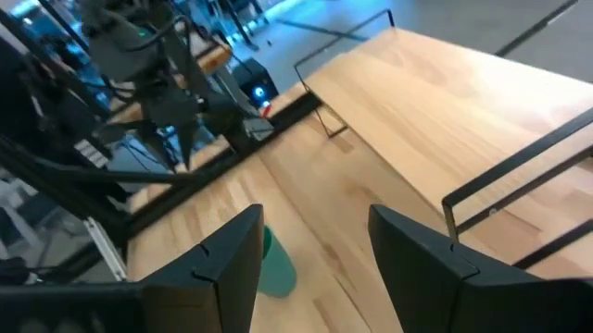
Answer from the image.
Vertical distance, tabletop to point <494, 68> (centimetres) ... 15.0
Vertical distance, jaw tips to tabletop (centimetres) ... 30.8
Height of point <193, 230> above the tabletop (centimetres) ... 0.0
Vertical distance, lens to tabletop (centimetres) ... 39.1
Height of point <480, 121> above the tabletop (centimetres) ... 15.0
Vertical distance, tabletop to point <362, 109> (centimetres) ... 14.9
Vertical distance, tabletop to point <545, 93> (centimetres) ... 15.1
